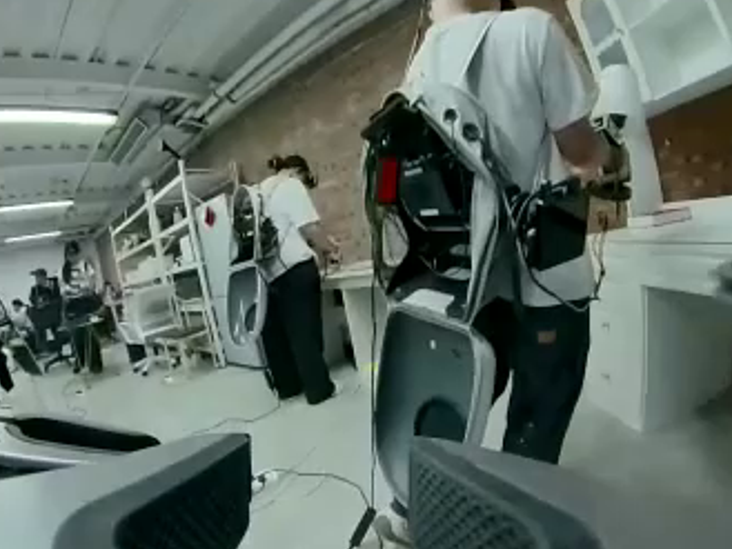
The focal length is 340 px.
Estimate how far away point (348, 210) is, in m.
2.632
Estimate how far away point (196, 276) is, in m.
3.405
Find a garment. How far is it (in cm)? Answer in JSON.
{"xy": [292, 341], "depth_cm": 195.7}
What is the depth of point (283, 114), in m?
2.901
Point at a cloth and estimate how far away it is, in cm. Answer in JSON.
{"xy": [288, 205], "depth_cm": 184.3}
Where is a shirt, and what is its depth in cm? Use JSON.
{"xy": [526, 74], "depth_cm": 51.4}
